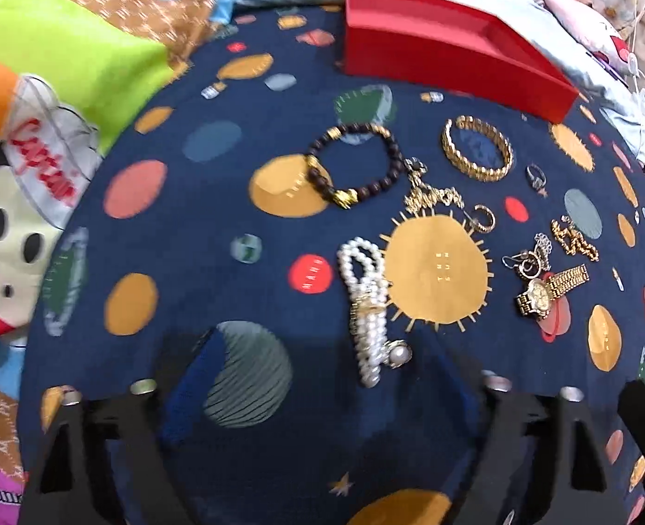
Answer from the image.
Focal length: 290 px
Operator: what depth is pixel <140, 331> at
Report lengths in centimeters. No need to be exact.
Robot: about 12 cm
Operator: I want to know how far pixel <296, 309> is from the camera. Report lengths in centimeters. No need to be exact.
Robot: about 13 cm
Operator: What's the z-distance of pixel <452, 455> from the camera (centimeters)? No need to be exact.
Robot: about 10 cm
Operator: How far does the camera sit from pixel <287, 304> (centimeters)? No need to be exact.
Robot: about 13 cm
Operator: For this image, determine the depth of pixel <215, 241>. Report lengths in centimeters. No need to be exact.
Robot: about 14 cm
